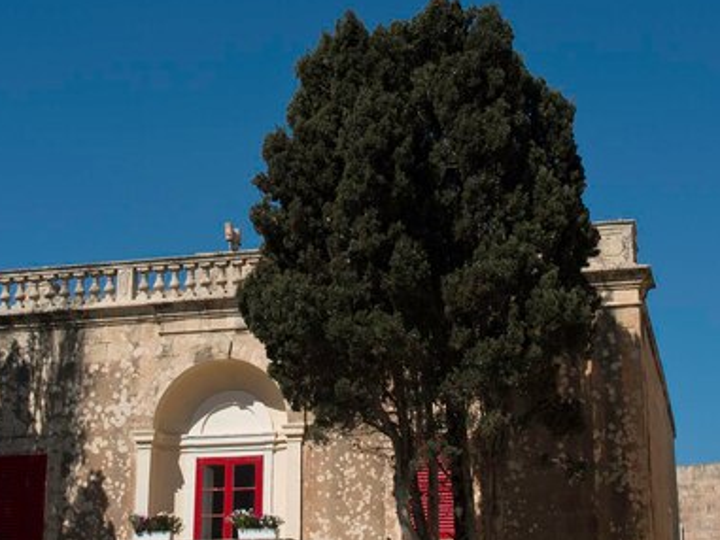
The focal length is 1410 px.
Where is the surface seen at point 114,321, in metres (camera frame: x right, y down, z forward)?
(-3.84, 0.81, 22.12)

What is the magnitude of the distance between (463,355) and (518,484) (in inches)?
137

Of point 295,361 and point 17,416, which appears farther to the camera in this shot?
point 17,416

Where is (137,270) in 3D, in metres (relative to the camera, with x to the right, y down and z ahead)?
(-3.54, 0.01, 22.40)

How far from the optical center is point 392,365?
56.4ft

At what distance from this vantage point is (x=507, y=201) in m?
17.4

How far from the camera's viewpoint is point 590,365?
1984 centimetres

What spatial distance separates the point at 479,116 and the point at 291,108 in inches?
106

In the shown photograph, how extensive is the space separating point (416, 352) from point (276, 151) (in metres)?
3.43

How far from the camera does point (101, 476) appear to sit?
21451mm

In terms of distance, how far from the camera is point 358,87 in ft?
60.6

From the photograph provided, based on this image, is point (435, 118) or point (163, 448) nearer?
point (435, 118)

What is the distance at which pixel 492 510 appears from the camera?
691 inches

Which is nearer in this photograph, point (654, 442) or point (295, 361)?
point (295, 361)

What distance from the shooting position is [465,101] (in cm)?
1804

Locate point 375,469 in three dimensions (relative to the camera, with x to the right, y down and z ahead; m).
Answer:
(0.22, 2.87, 20.39)

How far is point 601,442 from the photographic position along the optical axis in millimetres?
19468

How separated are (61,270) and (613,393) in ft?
29.6

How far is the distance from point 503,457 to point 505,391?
2500 mm

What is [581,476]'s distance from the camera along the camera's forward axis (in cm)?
1877

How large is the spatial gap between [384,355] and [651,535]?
4954 mm
